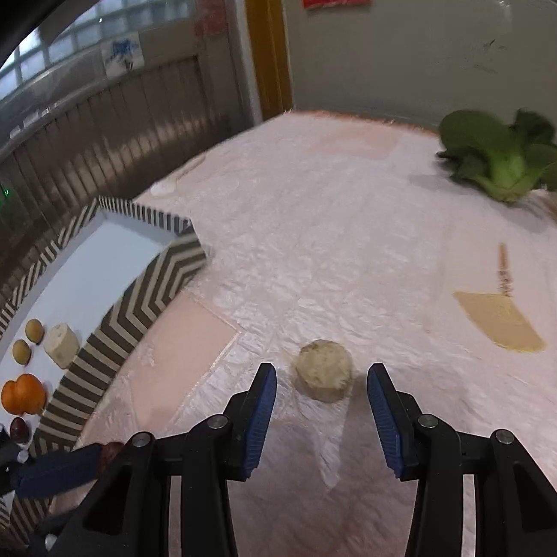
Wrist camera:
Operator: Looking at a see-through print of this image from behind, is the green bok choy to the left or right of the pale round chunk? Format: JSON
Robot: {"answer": "left"}
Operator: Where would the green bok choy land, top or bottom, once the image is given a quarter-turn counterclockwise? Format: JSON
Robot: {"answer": "top"}
